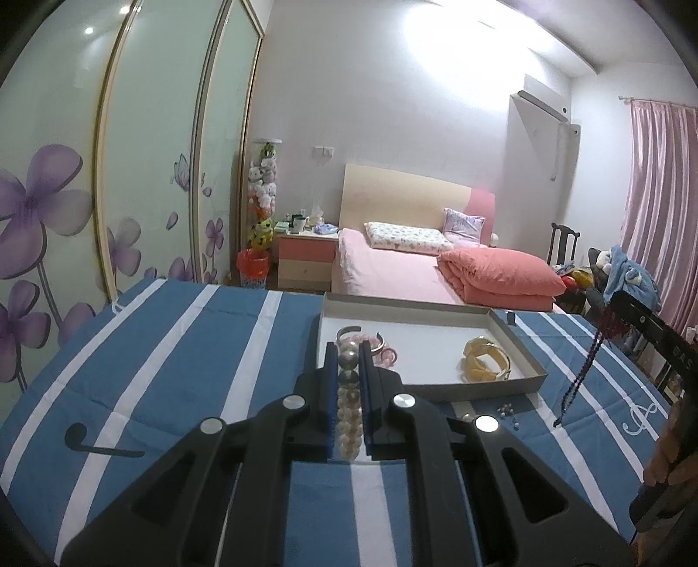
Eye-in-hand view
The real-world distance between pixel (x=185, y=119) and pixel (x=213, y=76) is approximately 375 mm.
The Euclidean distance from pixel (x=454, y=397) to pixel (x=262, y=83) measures 2486 mm.
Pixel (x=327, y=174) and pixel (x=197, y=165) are 1146 mm apart.
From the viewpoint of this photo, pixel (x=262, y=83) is 1716 mm away.
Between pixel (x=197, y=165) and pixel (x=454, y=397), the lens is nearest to pixel (x=454, y=397).
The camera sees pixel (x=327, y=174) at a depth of 2110 mm.
